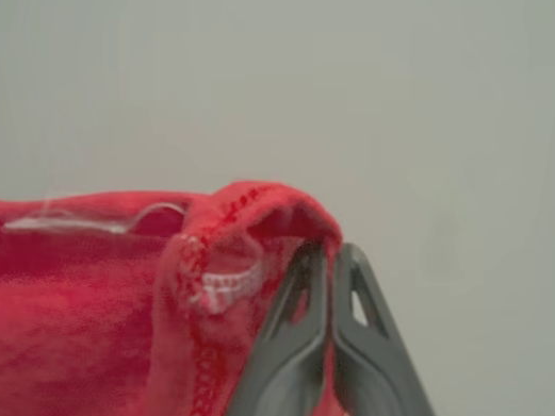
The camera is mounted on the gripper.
I want to know how far pixel (151, 26) is from pixel (118, 82). Measure in millimeters.
Roughly 48 mm in a straight line.
depth from camera for pixel (149, 31)
Measure in millimeters.
The camera is 372 mm from pixel (149, 31).
Please identify which of pixel (494, 383) and pixel (118, 82) is nearest the camera.
Pixel (494, 383) is closer to the camera.
Find the depth of pixel (151, 26). Measure in millimeters.
That's 371 mm.
Tell me if pixel (50, 40) is farther away than pixel (532, 36).
yes
